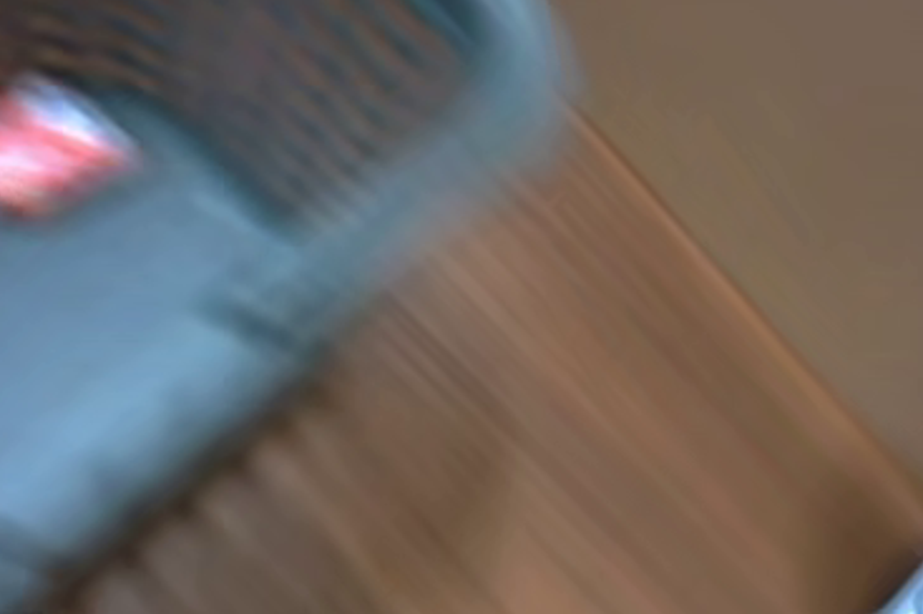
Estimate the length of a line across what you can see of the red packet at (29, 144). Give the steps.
Actual size ~ 7.2 cm
Edge pixels: (4, 92), (61, 207)
Size in pixels = sqrt((61 - 4)**2 + (207 - 92)**2) = 128 px
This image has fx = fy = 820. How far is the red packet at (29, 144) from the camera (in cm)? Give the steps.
Depth = focal length * actual size / size in pixels = 820 * 7.2 / 128 = 46.1 cm
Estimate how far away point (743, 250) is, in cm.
65.0
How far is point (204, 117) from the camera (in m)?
0.480
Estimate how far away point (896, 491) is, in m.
0.665
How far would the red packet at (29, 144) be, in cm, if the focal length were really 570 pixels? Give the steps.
Depth = focal length * actual size / size in pixels = 570 * 7.2 / 128 = 32.1 cm
